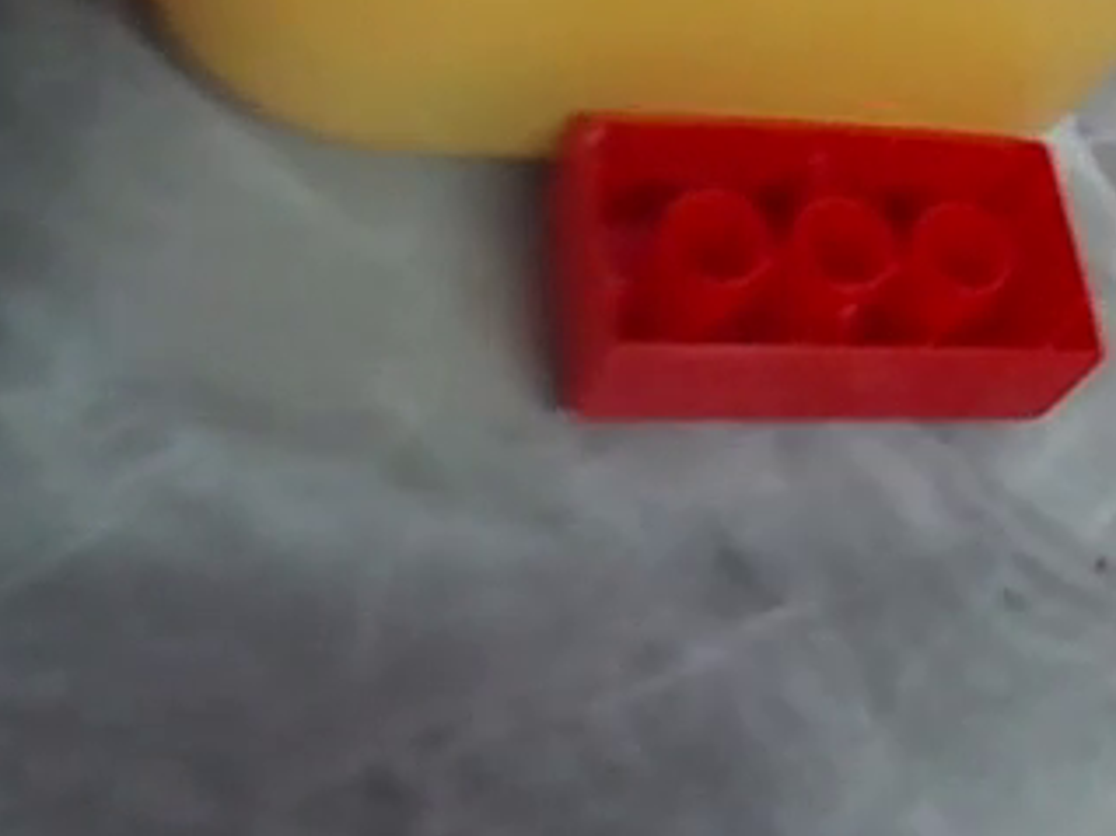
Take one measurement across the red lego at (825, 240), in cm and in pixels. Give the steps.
Actual size ~ 3.5 cm
Opposite edges: (825, 127), (825, 418)
Size in pixels = 418 - 127 = 291 px
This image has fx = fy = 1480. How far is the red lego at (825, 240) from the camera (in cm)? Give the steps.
Distance = focal length * actual size / size in pixels = 1480 * 3.5 / 291 = 17.8 cm
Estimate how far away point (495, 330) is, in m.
0.18
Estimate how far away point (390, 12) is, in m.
0.15
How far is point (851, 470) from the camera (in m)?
0.18
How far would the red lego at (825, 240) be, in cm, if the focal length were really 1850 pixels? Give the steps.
Distance = focal length * actual size / size in pixels = 1850 * 3.5 / 291 = 22.3 cm
